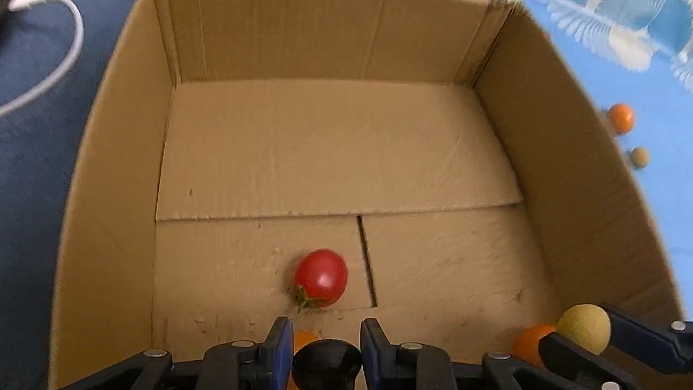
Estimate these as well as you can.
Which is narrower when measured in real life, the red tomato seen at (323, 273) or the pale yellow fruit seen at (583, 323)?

the pale yellow fruit

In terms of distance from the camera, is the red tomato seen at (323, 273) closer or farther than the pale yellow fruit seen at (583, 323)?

farther

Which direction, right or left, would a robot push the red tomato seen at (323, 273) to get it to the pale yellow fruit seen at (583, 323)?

right

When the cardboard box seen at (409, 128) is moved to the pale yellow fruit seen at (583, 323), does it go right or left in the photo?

right

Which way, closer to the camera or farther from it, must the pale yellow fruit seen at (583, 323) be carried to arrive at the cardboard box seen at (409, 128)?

farther

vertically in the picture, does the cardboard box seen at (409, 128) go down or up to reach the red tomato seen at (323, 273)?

down

